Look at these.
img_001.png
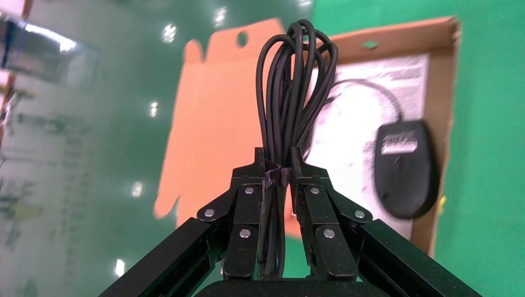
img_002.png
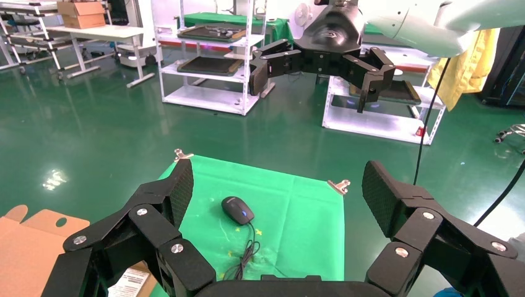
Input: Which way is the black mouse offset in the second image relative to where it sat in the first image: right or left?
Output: Left.
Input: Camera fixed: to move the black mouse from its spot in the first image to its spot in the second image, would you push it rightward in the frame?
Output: No.
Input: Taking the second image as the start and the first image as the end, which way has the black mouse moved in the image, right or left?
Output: Right.
